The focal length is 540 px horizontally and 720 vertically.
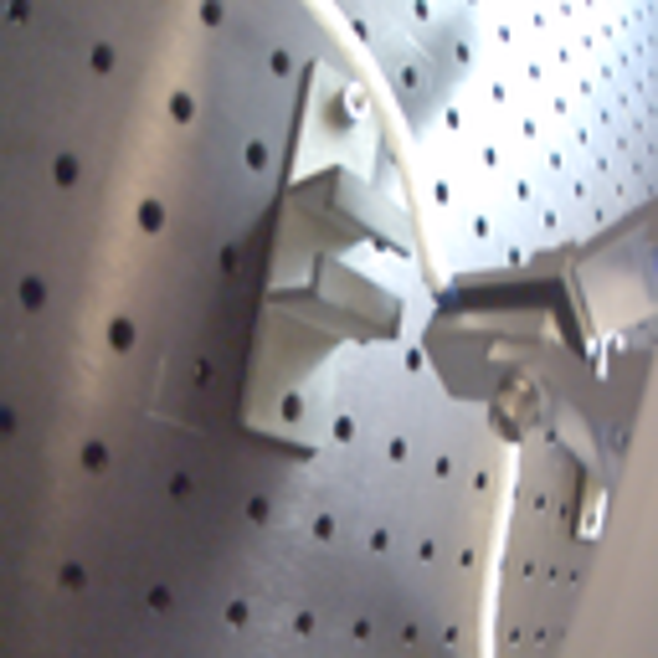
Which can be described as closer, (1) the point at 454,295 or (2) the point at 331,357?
(1) the point at 454,295

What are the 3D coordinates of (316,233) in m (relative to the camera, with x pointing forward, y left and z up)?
(0.160, 0.005, 0.022)

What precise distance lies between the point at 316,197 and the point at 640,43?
31.8 centimetres

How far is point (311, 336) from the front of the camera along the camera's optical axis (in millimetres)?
159

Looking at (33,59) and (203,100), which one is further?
(203,100)

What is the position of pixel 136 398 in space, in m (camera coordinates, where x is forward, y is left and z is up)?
(0.132, 0.051, -0.013)

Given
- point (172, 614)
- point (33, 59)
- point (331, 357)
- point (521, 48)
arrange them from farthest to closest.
point (521, 48) → point (331, 357) → point (172, 614) → point (33, 59)

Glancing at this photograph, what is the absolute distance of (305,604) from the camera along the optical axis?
0.532 ft

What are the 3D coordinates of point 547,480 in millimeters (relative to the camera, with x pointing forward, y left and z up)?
(242, -102, -53)

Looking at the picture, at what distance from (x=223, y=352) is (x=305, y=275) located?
0.030 m

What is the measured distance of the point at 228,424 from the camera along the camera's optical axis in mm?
148

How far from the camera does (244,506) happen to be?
0.150 meters

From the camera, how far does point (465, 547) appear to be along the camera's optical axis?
0.206 m

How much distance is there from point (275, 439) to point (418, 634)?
3.47 inches

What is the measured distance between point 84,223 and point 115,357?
0.026 m

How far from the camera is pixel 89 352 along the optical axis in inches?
4.91

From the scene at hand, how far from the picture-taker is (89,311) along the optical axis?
125 mm

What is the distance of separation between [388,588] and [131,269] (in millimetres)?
118

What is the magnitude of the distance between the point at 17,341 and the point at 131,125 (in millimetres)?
50

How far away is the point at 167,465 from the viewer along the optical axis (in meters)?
0.137

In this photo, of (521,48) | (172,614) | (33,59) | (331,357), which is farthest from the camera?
(521,48)

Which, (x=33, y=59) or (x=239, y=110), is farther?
(x=239, y=110)

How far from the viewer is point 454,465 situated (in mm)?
201
